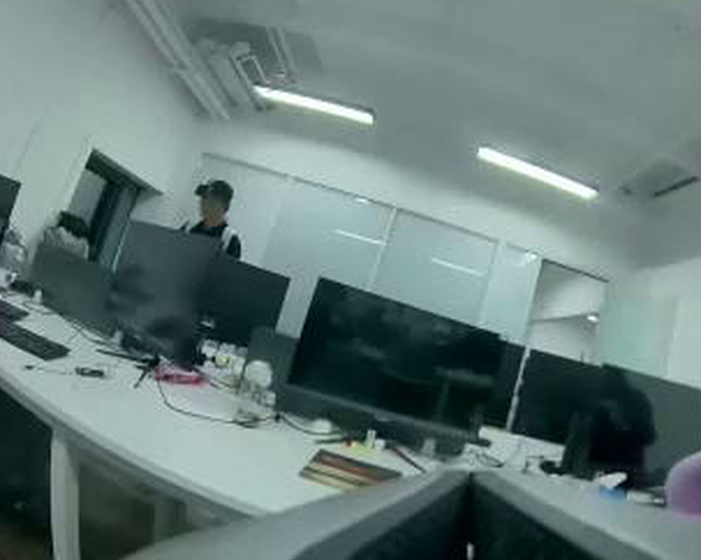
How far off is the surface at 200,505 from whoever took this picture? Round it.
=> Somewhere near 62 cm.
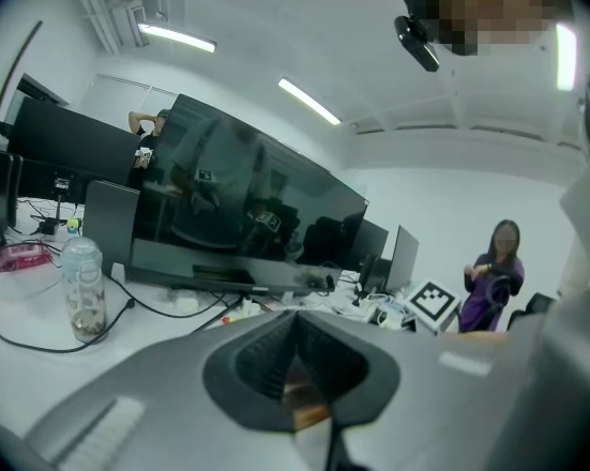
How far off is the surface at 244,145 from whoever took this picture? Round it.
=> Somewhere near 29 cm.
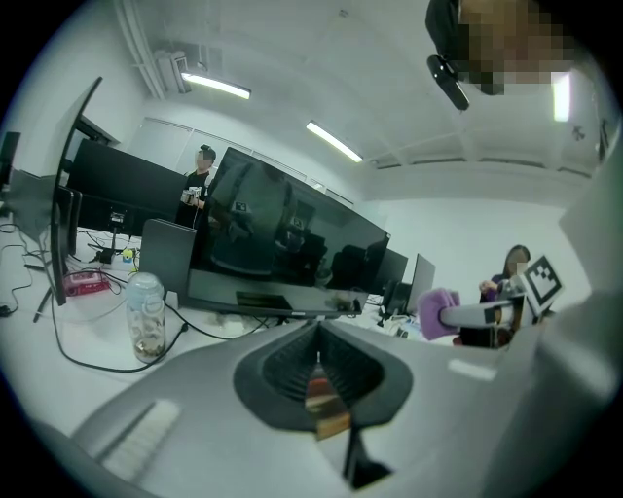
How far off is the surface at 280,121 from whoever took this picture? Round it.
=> Somewhere near 249 cm.
